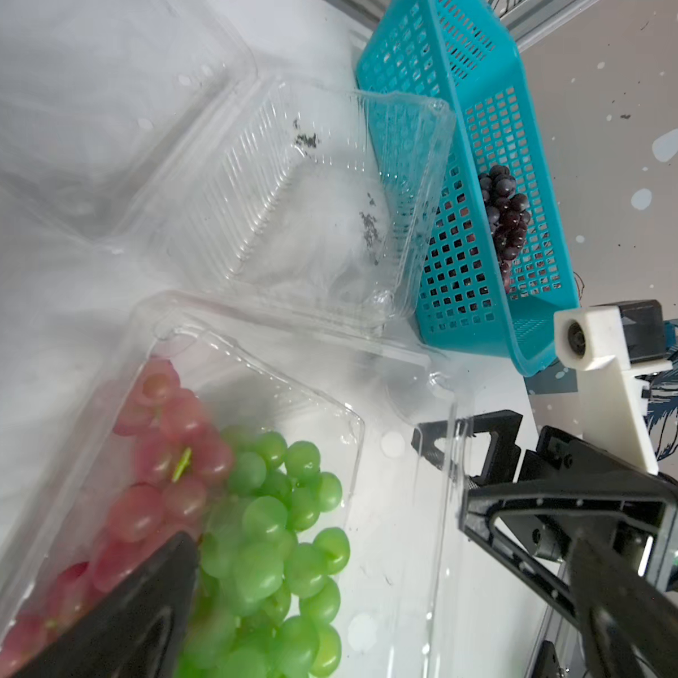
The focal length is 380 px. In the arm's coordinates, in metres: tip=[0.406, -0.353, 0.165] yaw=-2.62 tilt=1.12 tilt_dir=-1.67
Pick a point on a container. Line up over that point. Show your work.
Container: pixel (361, 411)
Going straight down, the gripper lands at: (194, 522)
Gap right in the image ≈ 0.147 m
Gap up in the image ≈ 0.065 m
Image right, in the arm's axes = (cos(yaw), sin(yaw)) = (cos(-2.62), sin(-2.62)) = (-0.867, -0.498)
Image up, in the arm's axes = (-sin(yaw), cos(yaw)) = (0.498, -0.867)
Move = gap right · image right + gap up · image up = 0.147 · (-0.867, -0.498) + 0.065 · (0.498, -0.867) = (-0.095, -0.130) m
Goal = tip + move = (0.406, -0.353) + (-0.095, -0.130) = (0.311, -0.483) m
Distance to move = √((-0.095)² + (-0.130)²) = 0.161 m
Already lined up (within 0.02 m)? 0.161 ≥ 0.02, so no
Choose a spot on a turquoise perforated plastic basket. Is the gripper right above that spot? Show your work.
Turquoise perforated plastic basket: pixel (440, 50)
Going straight down, the gripper lands at: (194, 522)
Gap right in the image ≈ 0.104 m
Gap up in the image ≈ 0.303 m
Image right, in the arm's axes = (cos(yaw), sin(yaw)) = (cos(-2.62), sin(-2.62)) = (-0.867, -0.498)
Image up, in the arm's axes = (-sin(yaw), cos(yaw)) = (0.498, -0.867)
Move = gap right · image right + gap up · image up = 0.104 · (-0.867, -0.498) + 0.303 · (0.498, -0.867) = (0.061, -0.314) m
Goal = tip + move = (0.406, -0.353) + (0.061, -0.314) = (0.467, -0.667) m
Distance to move = √(0.061² + (-0.314)²) = 0.320 m
Lined up (within 0.02 m)? 0.320 ≥ 0.02, so no
